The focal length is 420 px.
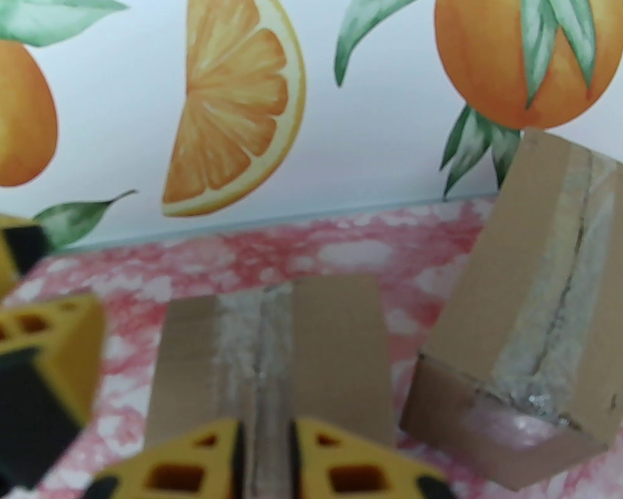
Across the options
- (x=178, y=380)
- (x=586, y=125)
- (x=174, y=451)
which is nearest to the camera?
(x=174, y=451)

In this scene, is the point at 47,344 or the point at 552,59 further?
the point at 552,59

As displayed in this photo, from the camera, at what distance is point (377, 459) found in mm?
71

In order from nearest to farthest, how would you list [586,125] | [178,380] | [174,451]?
[174,451] → [178,380] → [586,125]

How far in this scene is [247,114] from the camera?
0.434 m

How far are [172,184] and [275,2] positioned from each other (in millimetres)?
273

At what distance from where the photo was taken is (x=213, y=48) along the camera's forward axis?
372mm

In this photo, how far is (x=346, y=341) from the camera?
21.2 cm

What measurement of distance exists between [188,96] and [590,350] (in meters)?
0.433

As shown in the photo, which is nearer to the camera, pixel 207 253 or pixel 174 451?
pixel 174 451

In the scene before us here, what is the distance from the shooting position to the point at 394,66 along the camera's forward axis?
0.390 meters

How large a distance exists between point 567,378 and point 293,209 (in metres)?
0.418

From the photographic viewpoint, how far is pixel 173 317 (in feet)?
0.802

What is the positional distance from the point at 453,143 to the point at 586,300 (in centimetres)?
30.7

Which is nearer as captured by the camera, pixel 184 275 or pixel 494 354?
pixel 494 354

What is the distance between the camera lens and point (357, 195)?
1.713 feet

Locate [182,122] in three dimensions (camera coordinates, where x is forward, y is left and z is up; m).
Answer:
(0.438, 0.145, 0.145)

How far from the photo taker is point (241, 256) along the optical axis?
49.7 centimetres

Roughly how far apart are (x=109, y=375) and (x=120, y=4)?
1.330 feet

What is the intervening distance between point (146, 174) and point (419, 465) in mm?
504

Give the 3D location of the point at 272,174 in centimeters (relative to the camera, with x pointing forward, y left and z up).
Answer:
(49.7, 4.6, 9.1)

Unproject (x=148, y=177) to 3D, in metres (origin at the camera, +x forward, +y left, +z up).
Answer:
(0.497, 0.209, 0.093)

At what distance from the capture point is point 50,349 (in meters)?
0.084
